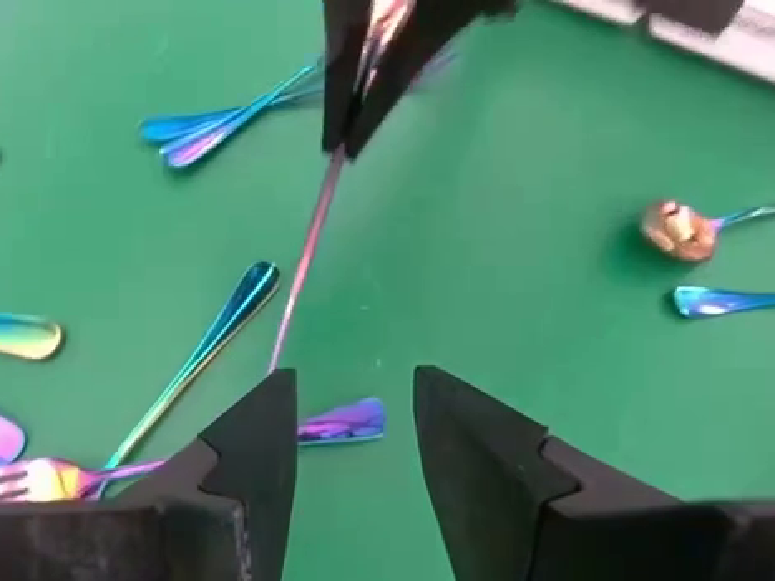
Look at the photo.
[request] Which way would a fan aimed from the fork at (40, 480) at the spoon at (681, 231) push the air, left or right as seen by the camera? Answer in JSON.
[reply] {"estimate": "right"}
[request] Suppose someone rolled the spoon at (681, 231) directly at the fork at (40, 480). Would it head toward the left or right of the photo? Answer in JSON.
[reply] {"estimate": "left"}
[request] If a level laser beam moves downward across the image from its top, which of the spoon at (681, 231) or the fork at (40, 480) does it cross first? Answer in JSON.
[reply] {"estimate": "the spoon"}
